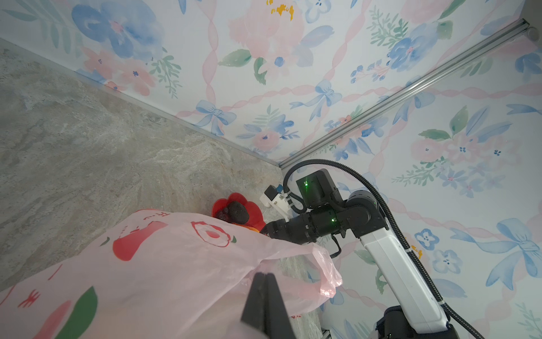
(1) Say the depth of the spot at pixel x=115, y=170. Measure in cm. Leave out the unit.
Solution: 40.9
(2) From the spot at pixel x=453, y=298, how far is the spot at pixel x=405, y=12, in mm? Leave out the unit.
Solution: 792
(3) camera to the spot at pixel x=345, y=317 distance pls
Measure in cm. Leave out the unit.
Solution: 75.0
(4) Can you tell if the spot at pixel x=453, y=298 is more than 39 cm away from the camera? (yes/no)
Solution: yes
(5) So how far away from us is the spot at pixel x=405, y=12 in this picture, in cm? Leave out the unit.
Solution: 50.9
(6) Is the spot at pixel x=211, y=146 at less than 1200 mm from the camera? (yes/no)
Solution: yes
